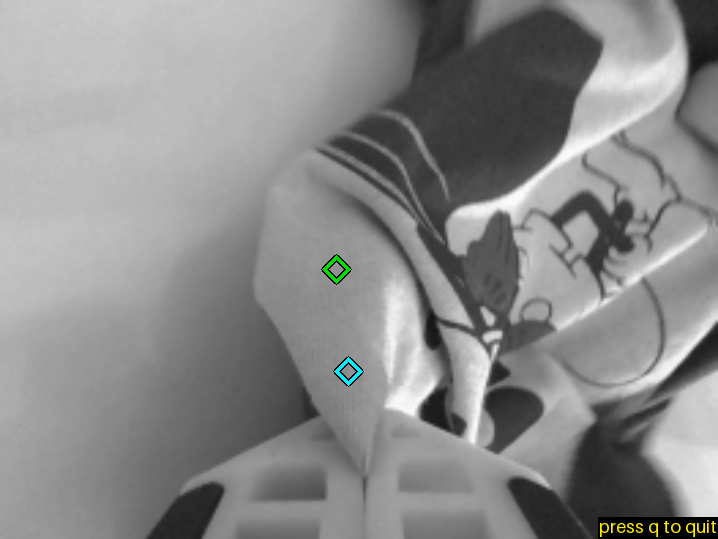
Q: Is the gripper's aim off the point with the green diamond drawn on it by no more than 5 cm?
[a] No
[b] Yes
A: [b]
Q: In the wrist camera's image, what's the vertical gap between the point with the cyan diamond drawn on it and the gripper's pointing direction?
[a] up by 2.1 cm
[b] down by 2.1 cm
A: [a]
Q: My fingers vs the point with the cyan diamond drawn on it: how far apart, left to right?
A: left by 0.4 cm
